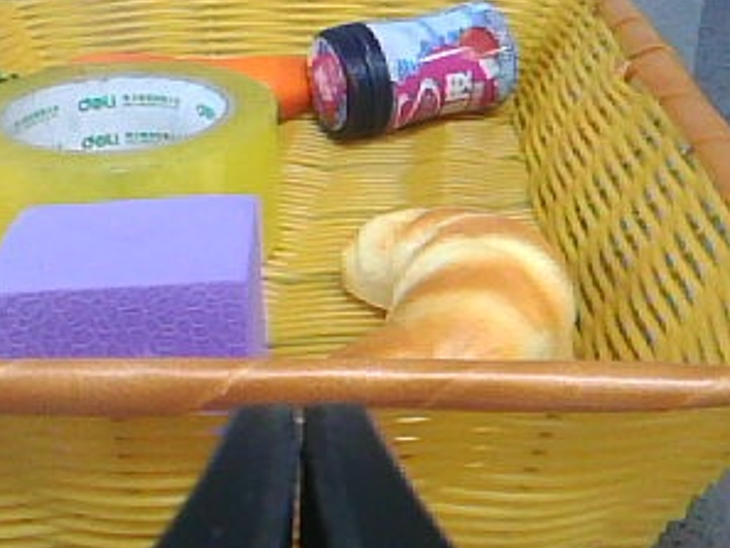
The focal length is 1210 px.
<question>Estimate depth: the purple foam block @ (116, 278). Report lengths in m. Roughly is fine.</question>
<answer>It's roughly 0.25 meters from the lens.</answer>
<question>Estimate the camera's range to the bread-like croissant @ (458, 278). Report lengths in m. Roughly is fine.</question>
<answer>Maybe 0.31 meters.</answer>
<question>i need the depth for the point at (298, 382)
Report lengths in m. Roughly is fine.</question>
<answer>0.21 meters or so.</answer>
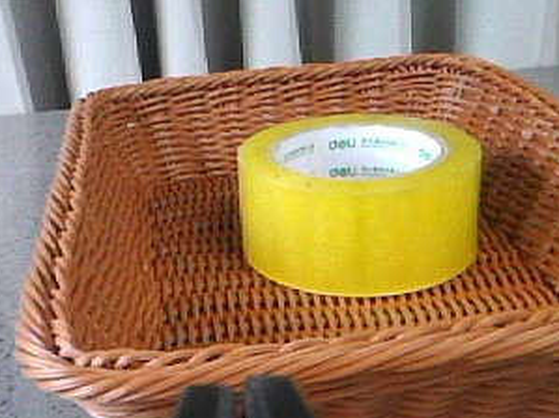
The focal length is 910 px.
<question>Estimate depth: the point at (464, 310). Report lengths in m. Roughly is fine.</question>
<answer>It's roughly 0.38 meters from the lens.</answer>
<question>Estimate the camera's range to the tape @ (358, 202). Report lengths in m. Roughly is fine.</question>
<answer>Maybe 0.37 meters.</answer>
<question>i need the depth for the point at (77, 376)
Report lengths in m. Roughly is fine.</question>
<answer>0.23 meters or so.</answer>
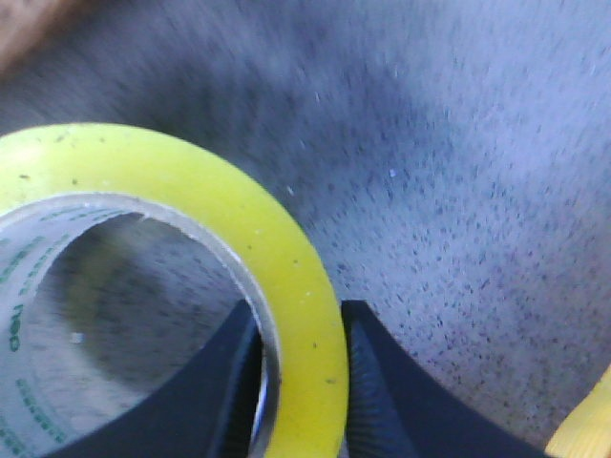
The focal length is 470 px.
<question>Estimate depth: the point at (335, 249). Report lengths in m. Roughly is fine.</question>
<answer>It's roughly 0.22 meters from the lens.</answer>
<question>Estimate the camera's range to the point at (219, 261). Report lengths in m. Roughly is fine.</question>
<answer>Maybe 0.21 meters.</answer>
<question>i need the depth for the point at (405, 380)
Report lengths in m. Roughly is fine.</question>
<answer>0.08 meters or so.</answer>
